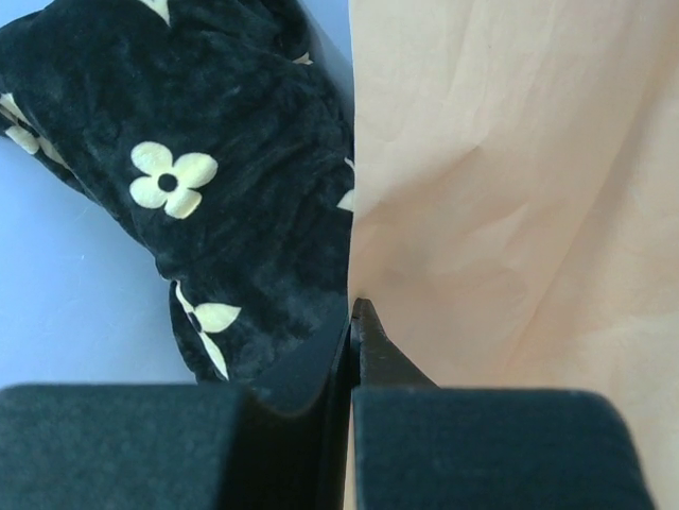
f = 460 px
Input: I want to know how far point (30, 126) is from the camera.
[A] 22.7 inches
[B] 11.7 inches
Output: A
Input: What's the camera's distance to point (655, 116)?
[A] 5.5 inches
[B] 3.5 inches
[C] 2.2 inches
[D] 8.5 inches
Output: D
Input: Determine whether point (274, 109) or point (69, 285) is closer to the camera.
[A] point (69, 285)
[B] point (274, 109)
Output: B
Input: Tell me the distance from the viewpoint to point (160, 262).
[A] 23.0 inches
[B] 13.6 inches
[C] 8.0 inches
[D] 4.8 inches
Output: A
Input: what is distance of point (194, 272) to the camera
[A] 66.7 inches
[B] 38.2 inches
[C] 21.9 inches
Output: C
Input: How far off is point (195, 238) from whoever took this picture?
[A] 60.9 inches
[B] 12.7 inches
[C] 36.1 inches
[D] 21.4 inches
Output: D
